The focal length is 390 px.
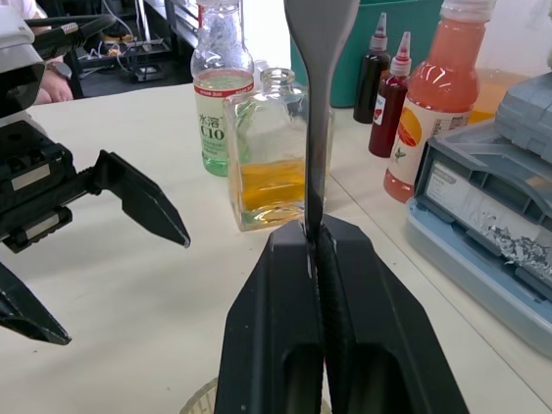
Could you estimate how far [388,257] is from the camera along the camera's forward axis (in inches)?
13.75

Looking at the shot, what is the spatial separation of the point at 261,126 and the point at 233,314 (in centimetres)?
26.9

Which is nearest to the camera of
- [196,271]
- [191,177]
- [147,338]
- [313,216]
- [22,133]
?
[313,216]

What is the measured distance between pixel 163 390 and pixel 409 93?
12.76 inches

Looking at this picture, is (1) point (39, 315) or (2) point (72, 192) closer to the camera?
(1) point (39, 315)

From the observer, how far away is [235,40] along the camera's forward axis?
36.9cm

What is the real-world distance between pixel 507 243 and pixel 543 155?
2.91 inches

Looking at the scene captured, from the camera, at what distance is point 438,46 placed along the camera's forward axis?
33.3cm

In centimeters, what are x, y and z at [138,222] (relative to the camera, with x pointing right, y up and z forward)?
(-8.1, -0.9, 22.5)

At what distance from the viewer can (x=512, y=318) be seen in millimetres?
277

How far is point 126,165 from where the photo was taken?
0.22m

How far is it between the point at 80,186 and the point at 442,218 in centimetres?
28.3

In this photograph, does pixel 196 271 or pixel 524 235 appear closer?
pixel 524 235

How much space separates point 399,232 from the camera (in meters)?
0.37

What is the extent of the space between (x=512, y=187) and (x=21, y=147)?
1.010 feet

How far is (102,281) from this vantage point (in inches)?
12.39

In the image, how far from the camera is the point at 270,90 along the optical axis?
1.033ft

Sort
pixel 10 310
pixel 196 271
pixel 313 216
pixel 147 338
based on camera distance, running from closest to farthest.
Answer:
pixel 313 216
pixel 10 310
pixel 147 338
pixel 196 271

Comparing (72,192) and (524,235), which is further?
(524,235)

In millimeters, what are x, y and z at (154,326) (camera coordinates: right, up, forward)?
(-90, -89, 284)

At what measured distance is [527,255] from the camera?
27.8cm

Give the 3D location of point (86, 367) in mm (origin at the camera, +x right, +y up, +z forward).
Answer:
(-128, -109, 257)

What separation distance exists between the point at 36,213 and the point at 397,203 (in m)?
0.33
